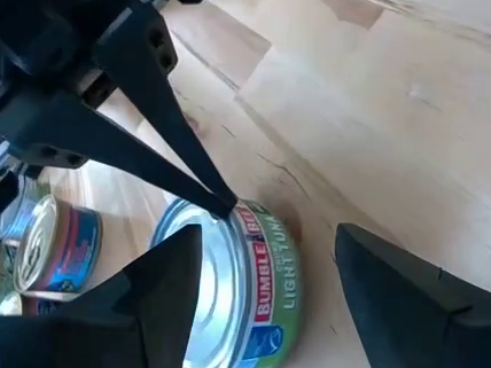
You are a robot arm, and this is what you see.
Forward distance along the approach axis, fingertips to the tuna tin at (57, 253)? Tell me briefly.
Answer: 165 mm more.
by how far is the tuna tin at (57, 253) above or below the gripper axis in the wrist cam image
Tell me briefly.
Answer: Approximately 106 mm down.
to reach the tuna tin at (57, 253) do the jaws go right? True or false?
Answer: False.
